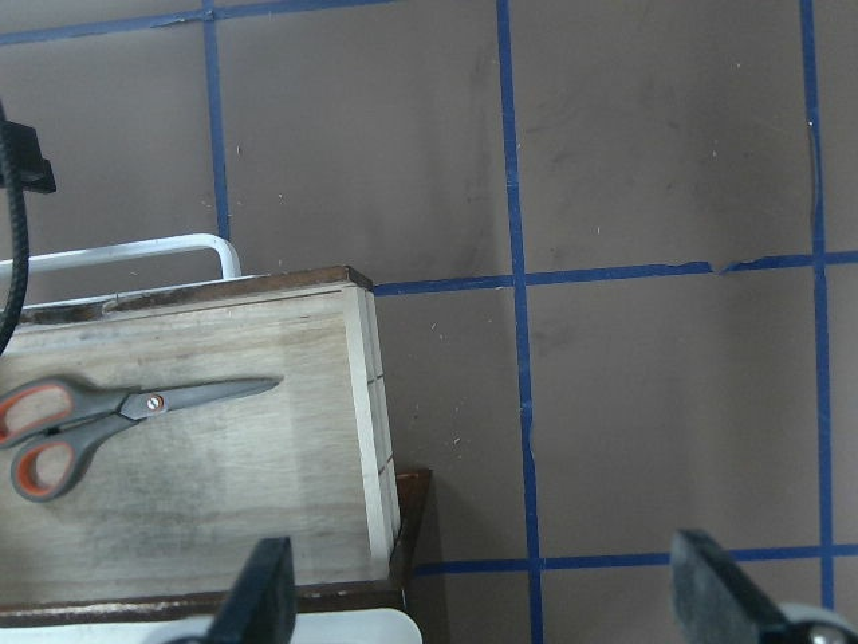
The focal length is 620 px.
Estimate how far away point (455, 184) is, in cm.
50.9
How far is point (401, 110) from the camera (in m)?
0.509
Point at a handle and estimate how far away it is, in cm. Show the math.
Position in the image: (46, 403)
Edge pixels: (49, 378), (64, 423)
Apparent size = √((64 - 49)² + (423 - 378)²) = 47 px
Real size ≈ 3.3 cm
Distance from the camera = focal length · real size / apparent size = 620 · 3.3 / 47 = 43.5 cm
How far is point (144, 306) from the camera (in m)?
0.346
